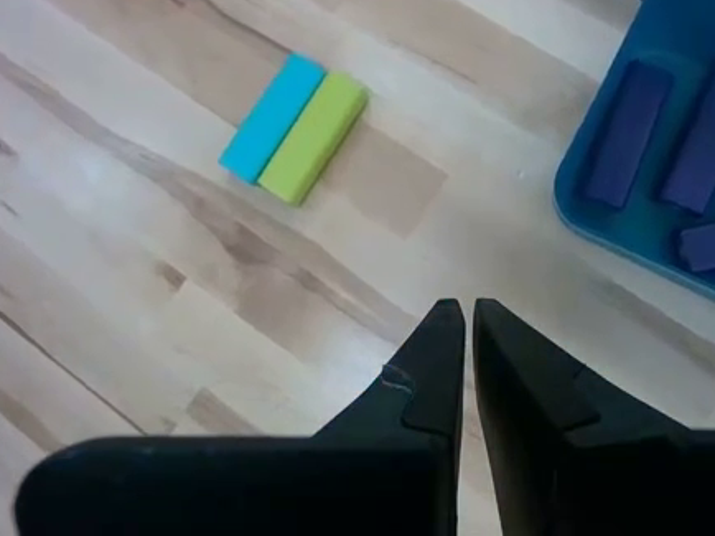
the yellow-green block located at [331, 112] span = 8 centimeters.
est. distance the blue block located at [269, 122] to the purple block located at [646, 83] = 20 centimeters.
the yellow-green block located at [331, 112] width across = 3 centimeters.
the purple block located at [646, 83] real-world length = 8 centimeters.
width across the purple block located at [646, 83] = 2 centimeters.
